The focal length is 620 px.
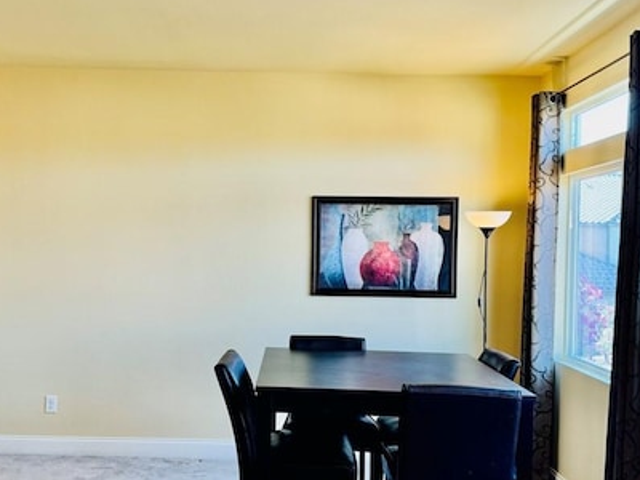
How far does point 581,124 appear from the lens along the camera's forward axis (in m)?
3.98

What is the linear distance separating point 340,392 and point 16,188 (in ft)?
9.63

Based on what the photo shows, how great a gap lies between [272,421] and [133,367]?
6.37ft

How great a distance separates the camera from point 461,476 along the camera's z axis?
8.04ft

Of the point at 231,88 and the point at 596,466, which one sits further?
the point at 231,88

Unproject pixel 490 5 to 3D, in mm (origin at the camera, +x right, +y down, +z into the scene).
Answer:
(853, -1182, 3246)

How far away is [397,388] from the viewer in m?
2.65

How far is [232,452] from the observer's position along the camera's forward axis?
14.0 ft

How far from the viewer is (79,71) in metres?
4.27

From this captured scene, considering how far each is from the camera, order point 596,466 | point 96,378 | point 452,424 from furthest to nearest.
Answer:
point 96,378 > point 596,466 > point 452,424

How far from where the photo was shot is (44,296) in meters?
4.23

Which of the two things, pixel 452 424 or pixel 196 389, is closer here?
pixel 452 424

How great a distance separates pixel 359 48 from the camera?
12.7 ft

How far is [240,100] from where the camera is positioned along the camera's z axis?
4358 millimetres

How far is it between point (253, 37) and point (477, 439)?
2.51 m

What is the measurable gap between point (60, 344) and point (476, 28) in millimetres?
3373

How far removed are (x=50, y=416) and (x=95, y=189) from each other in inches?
64.5

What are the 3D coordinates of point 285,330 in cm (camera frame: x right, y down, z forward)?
(-25, 64, 436)

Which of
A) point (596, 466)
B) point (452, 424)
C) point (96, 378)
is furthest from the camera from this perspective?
point (96, 378)

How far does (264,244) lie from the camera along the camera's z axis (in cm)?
436

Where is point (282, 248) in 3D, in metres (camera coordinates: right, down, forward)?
(-0.27, 0.06, 4.37)

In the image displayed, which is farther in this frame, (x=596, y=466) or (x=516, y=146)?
(x=516, y=146)

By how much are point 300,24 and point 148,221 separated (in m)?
1.74
